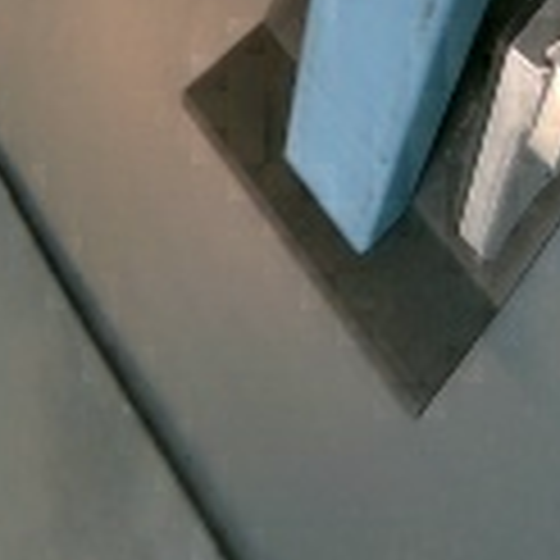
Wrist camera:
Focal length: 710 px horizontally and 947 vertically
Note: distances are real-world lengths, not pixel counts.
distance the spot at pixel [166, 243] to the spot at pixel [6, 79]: 12 cm
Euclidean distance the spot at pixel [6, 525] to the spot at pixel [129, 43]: 17 cm
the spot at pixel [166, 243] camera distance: 32 cm
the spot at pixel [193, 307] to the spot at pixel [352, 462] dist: 9 cm
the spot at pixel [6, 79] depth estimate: 37 cm
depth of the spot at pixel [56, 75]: 35 cm
